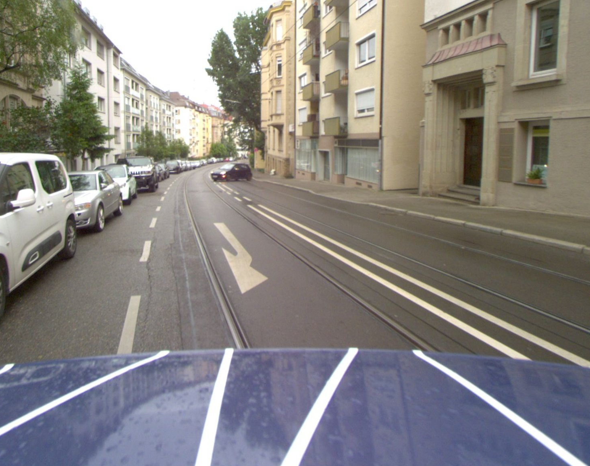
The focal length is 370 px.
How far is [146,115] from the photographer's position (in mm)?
59874

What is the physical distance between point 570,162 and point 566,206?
1.06m

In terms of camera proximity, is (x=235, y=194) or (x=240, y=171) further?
(x=240, y=171)

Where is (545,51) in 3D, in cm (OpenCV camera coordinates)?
(719, -533, 1138)

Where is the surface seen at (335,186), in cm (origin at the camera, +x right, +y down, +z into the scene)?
(226, -285, 2247)

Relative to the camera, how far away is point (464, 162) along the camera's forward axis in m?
14.1

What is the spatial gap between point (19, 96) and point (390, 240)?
18.4 m

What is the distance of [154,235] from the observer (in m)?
8.11

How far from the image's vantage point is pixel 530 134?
1108 cm

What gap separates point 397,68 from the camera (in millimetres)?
16739

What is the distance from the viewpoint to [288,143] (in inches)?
1347

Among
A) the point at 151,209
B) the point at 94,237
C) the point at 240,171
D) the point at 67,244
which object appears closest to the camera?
the point at 67,244

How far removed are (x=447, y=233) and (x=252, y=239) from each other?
447cm

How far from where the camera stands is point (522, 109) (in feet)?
35.7

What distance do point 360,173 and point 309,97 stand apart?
8.16 m

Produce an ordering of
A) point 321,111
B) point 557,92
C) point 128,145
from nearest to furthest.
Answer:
point 557,92, point 321,111, point 128,145

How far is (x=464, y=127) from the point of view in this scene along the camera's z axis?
45.2 feet

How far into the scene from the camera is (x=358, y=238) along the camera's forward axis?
8.31m

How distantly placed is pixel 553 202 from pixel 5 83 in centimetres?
2040

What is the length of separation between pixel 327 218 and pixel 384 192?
7.77 metres

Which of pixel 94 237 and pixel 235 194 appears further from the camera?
pixel 235 194

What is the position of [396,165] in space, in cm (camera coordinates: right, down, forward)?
(457, -321, 1790)

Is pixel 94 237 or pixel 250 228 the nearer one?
pixel 94 237
